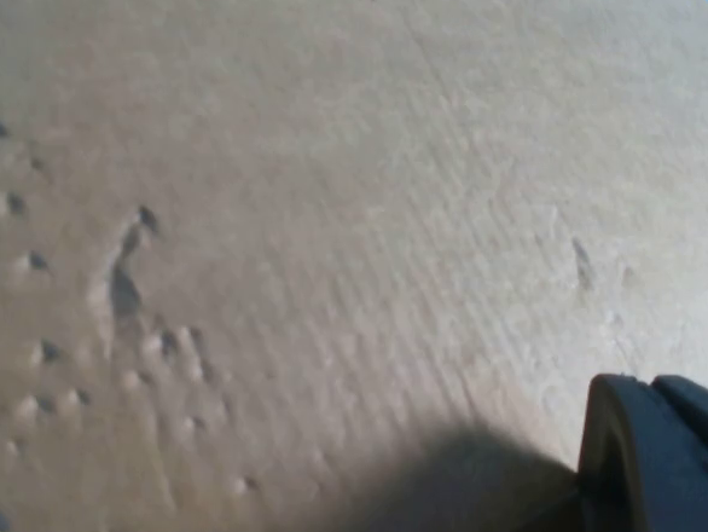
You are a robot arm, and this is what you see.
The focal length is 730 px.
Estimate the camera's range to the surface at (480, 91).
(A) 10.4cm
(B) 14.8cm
(B)
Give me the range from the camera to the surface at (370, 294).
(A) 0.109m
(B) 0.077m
(A)
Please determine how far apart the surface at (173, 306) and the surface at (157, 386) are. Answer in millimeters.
11mm
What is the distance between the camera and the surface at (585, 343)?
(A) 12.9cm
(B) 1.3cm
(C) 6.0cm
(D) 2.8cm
(A)
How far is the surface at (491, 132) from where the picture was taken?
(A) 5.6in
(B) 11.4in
(A)
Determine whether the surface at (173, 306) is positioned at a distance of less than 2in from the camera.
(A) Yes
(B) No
(B)
